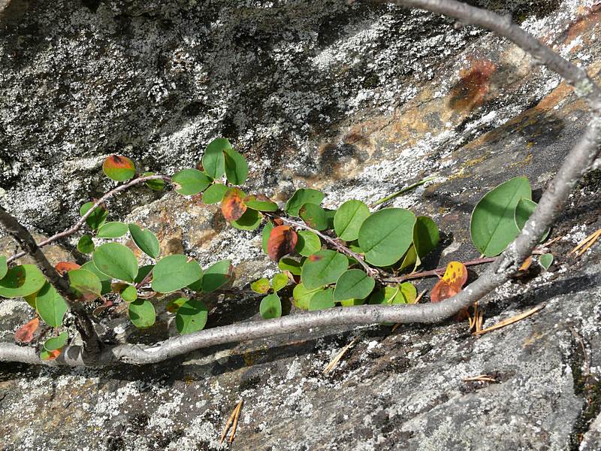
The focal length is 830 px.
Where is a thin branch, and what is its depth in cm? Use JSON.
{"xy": [91, 211], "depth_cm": 48.4}
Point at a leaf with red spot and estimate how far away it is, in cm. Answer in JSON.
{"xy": [449, 282], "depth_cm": 41.5}
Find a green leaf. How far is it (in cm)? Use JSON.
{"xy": [498, 216], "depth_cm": 41.9}
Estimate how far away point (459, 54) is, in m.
0.510
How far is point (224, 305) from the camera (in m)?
0.476
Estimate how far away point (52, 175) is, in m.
0.503
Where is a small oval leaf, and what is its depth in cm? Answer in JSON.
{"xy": [175, 273], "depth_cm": 44.6}
